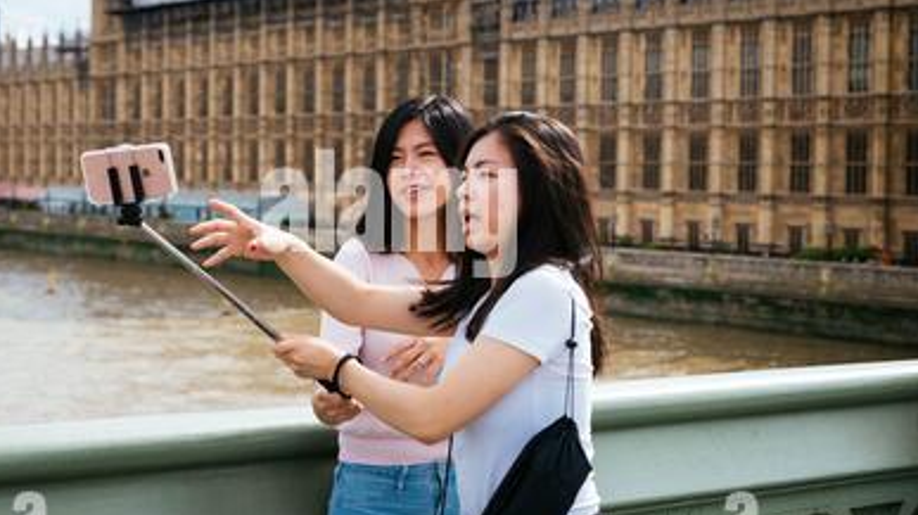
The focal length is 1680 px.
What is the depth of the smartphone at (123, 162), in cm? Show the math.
Edge pixels: (82, 179), (174, 165)
Real size parallel to the image plane ≈ 11.9 cm
Size in the image = √((174 − 82)² + (179 − 165)²) = 93 px
Distance from the camera = focal length × real size / size in the image = 1680 × 11.9 / 93 = 215.0 cm
